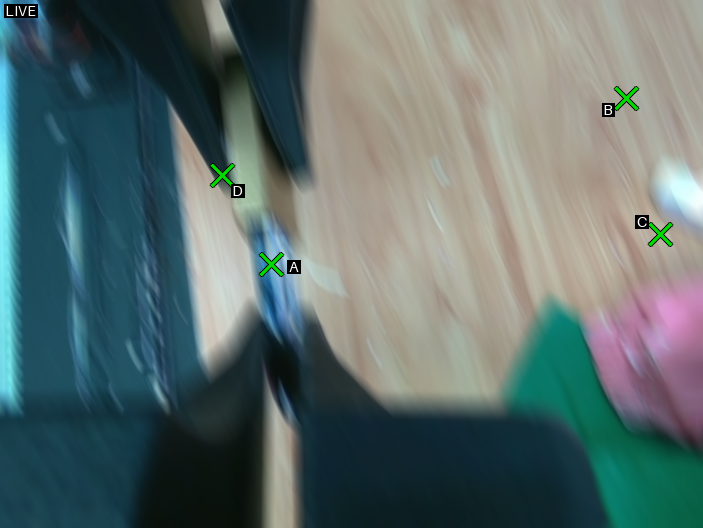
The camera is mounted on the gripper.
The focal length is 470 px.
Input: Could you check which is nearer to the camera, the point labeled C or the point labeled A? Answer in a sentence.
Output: It's the point labeled A.
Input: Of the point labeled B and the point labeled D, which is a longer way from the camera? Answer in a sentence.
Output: I'd go with the point labeled B.
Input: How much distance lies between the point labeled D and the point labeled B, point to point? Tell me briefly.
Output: roughly 432 mm
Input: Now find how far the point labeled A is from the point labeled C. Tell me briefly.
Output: Roughly 401 mm in a straight line.
